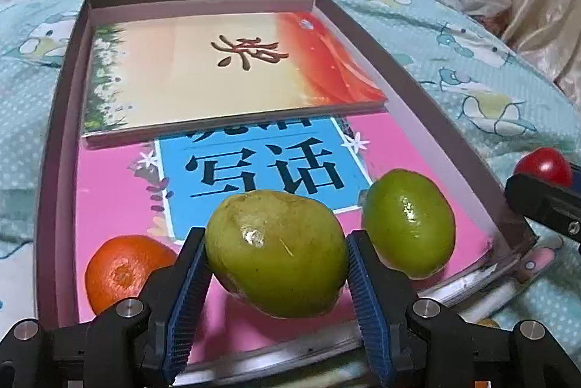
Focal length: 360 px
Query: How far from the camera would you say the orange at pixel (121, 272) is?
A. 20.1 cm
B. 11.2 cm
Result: B
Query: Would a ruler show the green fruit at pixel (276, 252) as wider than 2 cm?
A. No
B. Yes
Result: B
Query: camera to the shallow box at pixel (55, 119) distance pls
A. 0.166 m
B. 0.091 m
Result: A
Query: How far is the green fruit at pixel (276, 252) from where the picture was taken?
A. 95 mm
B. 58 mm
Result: A
